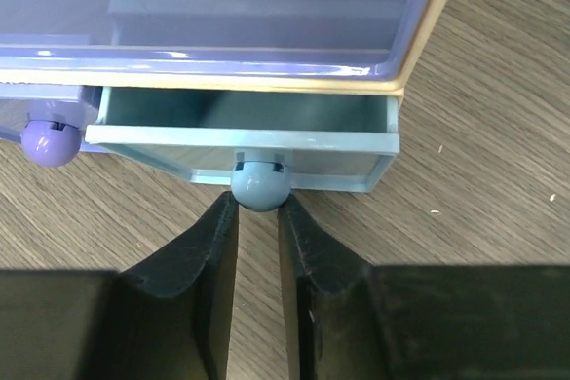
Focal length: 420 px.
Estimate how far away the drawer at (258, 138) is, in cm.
10.2
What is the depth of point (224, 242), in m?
0.099
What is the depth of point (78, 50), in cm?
9.5
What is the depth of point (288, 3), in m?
0.072
